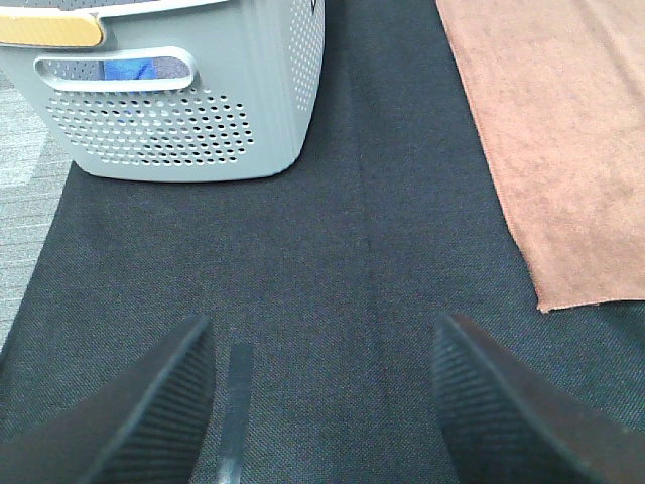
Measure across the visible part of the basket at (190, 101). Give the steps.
True size ≈ 25.0 cm
Opposite edges: (19, 91), (316, 91)
Size in pixels = 316 - 19 = 297 px
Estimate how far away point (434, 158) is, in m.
0.458
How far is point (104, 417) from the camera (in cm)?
7.5
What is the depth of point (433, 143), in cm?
46.9
